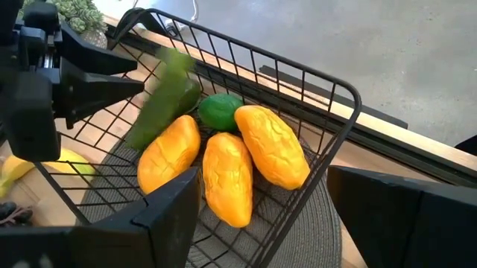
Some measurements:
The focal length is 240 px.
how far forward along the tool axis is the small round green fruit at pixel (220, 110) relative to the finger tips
20.6 cm
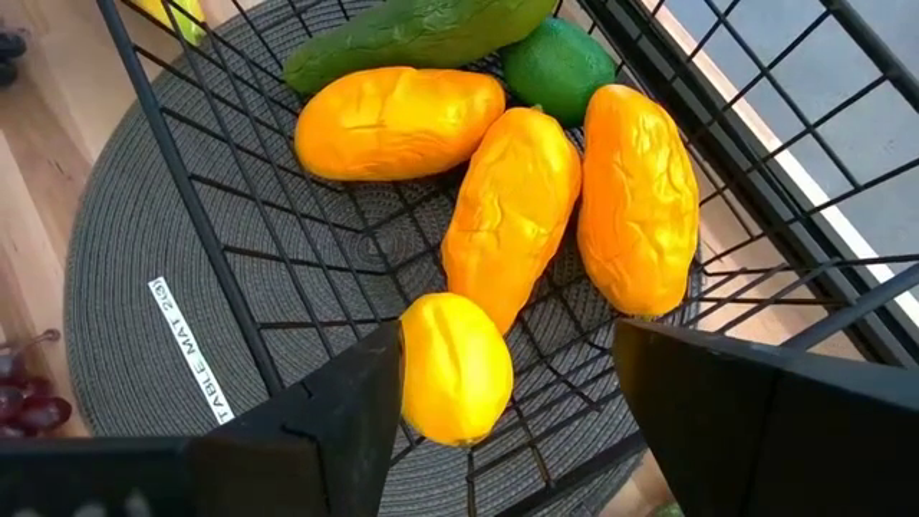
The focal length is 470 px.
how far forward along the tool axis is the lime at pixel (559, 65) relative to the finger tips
16.5 cm
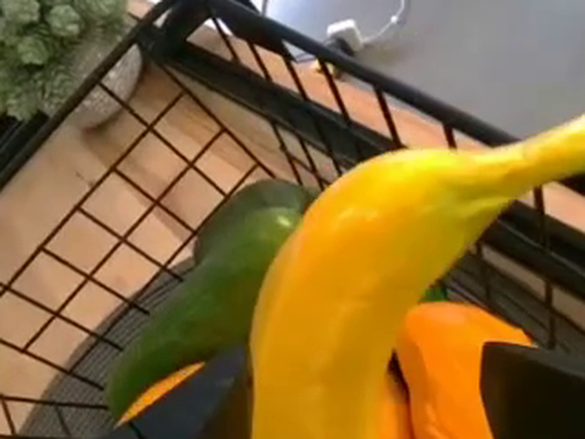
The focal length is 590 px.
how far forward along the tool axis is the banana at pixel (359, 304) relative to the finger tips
2.4 cm
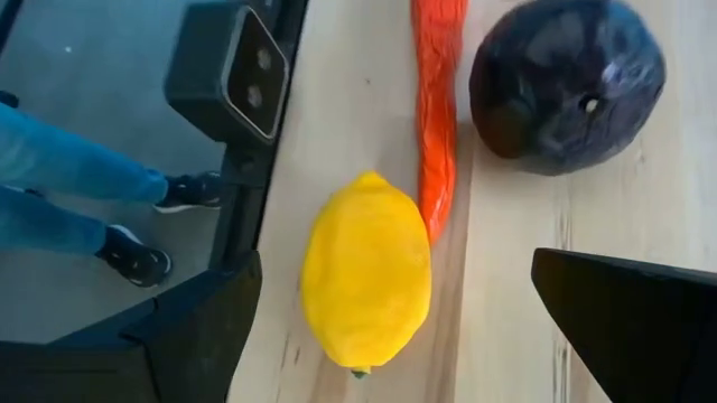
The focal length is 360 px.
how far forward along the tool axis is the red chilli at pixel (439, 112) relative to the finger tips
7.0 cm
